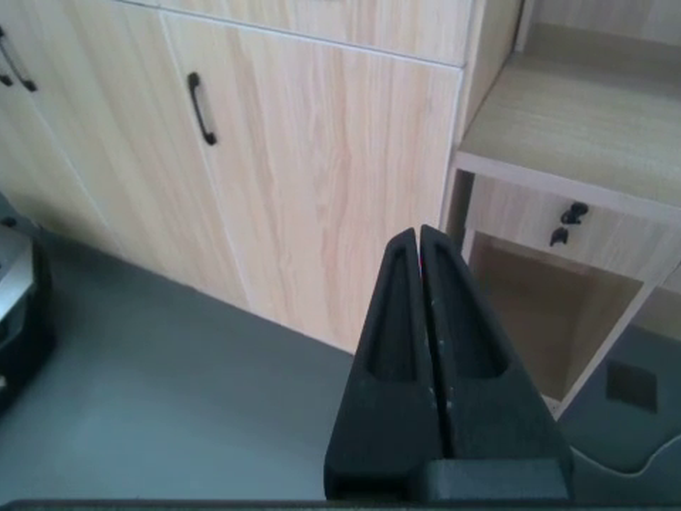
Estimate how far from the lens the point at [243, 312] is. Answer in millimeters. 1022
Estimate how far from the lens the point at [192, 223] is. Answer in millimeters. 862
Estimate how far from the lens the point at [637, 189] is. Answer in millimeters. 503
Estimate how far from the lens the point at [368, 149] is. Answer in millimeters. 599
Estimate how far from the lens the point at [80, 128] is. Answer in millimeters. 808
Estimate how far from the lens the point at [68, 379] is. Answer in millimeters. 940
